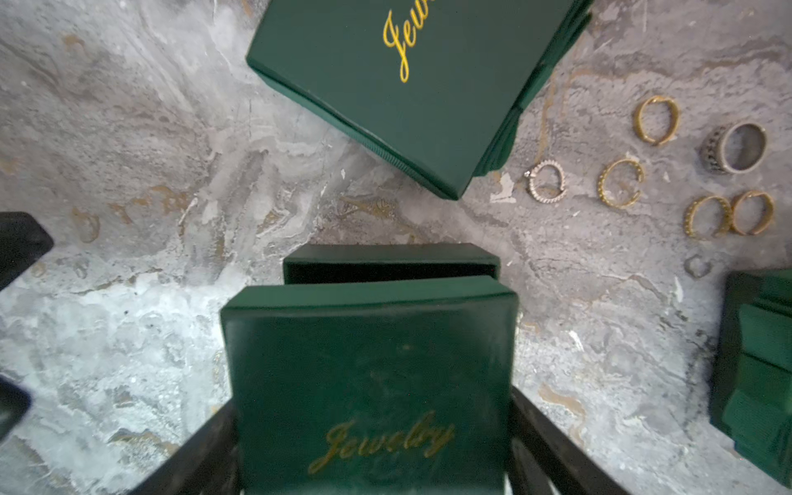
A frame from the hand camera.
1. Dragging the marble at (x=177, y=176) to the right in the image: toward the centre or away from the centre?
Toward the centre.
2. Pushing the marble at (x=177, y=176) from its right side in the image, would it travel toward the edge or the middle of the photo?
The edge.
